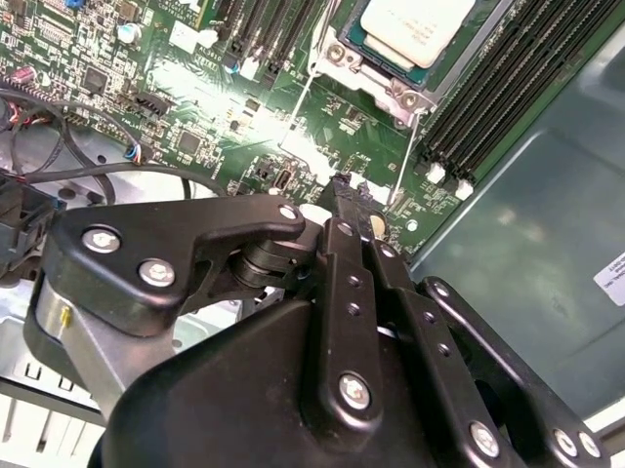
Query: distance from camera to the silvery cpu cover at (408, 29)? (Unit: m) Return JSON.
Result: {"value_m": 0.185}
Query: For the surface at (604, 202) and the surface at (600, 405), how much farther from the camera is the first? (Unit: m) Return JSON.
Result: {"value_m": 0.041}
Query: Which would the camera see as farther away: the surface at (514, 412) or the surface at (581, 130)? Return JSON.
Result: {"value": "surface at (581, 130)"}
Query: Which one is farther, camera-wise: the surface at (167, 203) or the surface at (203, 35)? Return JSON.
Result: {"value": "surface at (203, 35)"}
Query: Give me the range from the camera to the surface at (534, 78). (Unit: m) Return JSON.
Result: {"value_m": 0.200}
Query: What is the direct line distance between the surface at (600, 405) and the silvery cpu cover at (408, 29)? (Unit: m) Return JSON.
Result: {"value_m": 0.169}
